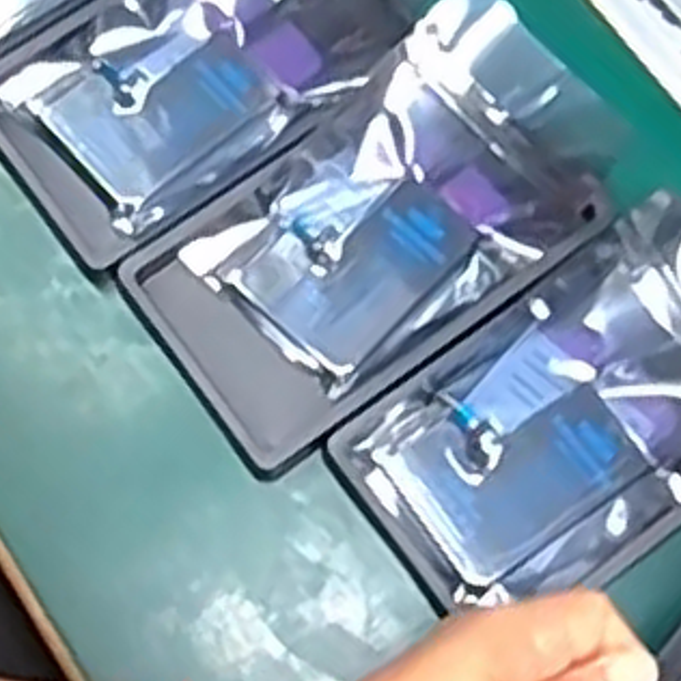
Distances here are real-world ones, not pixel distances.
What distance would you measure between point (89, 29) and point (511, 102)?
0.530 ft

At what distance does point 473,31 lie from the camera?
1.553ft

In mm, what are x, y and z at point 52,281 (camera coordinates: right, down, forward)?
(-104, -21, 472)

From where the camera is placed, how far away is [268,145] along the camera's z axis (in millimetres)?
483

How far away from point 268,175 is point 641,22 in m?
0.167

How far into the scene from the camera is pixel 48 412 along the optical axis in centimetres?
45.8

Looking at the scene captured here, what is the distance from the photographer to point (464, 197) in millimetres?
482

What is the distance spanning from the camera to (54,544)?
1.472ft

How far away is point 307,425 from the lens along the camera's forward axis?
0.451 meters

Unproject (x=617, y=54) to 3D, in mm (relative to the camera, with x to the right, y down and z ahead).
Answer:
(110, -114, 525)

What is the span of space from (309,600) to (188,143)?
6.74 inches

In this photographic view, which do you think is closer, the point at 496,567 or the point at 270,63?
the point at 496,567

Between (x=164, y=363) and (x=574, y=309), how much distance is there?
146 mm

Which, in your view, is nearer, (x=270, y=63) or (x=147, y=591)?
(x=147, y=591)

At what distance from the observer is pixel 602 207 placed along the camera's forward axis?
47.0cm

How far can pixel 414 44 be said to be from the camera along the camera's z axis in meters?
0.478

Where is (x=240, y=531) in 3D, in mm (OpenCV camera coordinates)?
(-34, 65, 451)

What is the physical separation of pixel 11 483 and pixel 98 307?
6.9cm

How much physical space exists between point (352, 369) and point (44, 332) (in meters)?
0.110

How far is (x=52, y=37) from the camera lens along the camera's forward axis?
1.610 ft
